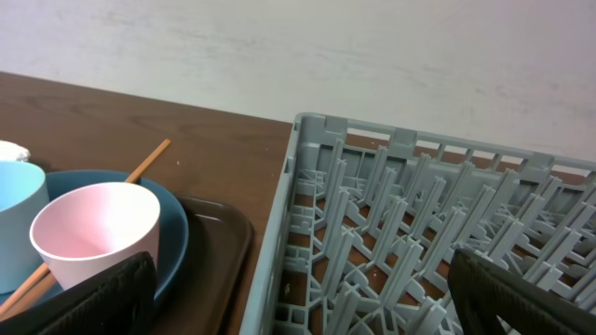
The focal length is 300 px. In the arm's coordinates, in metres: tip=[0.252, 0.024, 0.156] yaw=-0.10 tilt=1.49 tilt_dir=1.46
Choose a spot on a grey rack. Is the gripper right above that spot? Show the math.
Grey rack: pixel (420, 214)
Going straight down, the gripper lands: below the picture
Error right in the picture ~ 0.155 m
Error up in the picture ~ 0.205 m
Picture right, in the arm's axes = (cos(yaw), sin(yaw)) = (cos(-0.10), sin(-0.10)) = (0.995, -0.100)
Picture up, in the arm's axes = (-sin(yaw), cos(yaw)) = (0.100, 0.995)
Move = error right * picture right + error up * picture up = 0.155 * (0.995, -0.100) + 0.205 * (0.100, 0.995) = (0.175, 0.188) m
Target = tip + move = (0.252, 0.024) + (0.175, 0.188) = (0.427, 0.212) m
Distance to move = sqrt(0.175**2 + 0.188**2) = 0.257 m
Lined up (within 0.02 m)? 0.257 >= 0.02, so no
